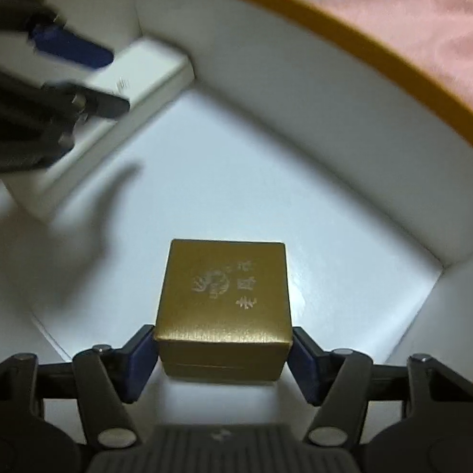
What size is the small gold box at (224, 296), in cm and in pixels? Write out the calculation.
Real size ≈ 5.8 cm
Opposite edges: (221, 381), (226, 241)
Size in pixels = sqrt((226 - 221)^2 + (381 - 241)^2) = 140 px
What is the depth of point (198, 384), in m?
0.20
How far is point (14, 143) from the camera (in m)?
0.11
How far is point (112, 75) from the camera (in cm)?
23.3
